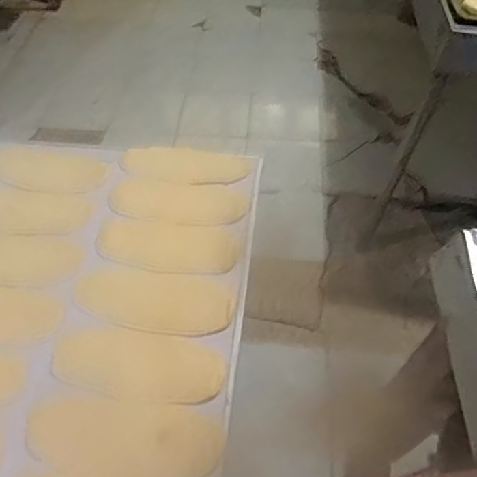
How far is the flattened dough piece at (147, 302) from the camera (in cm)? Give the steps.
Edge pixels: (77, 293), (234, 311)
Real size ≈ 22.7 cm
Size in pixels = √((234 - 77)² + (311 - 293)²) = 158 px
Focal length ≈ 510 px
Depth = focal length · real size / size in pixels = 510 · 22.7 / 158 = 73.3 cm
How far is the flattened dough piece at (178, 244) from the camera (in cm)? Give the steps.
Edge pixels: (97, 242), (241, 253)
Real size ≈ 22.6 cm
Size in pixels = √((241 - 97)² + (253 - 242)²) = 144 px
Depth = focal length · real size / size in pixels = 510 · 22.6 / 144 = 80.0 cm
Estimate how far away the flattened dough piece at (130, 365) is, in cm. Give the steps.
Edge pixels: (54, 353), (226, 380)
Real size ≈ 23.4 cm
Size in pixels = √((226 - 54)² + (380 - 353)²) = 174 px
Depth = focal length · real size / size in pixels = 510 · 23.4 / 174 = 68.6 cm
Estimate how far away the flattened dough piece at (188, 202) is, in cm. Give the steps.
Edge pixels: (110, 197), (249, 207)
Real size ≈ 23.2 cm
Size in pixels = √((249 - 110)² + (207 - 197)²) = 139 px
Depth = focal length · real size / size in pixels = 510 · 23.2 / 139 = 85.1 cm
